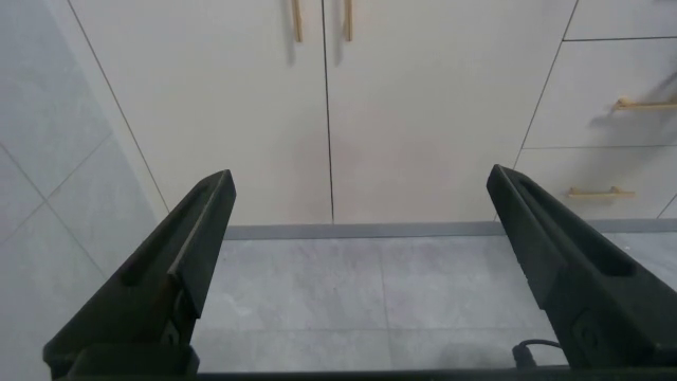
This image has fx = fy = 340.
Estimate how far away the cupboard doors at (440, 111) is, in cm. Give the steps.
Actual span ≈ 41.9 cm
Edge pixels: (329, 111), (534, 111)
Span in the image = 534 − 329 = 205 px
Distance from the camera = focal length × actual span / span in the image = 340 × 41.9 / 205 = 69.5 cm
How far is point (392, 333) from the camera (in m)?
0.807
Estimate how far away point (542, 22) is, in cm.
57.8
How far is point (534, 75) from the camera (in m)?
0.642
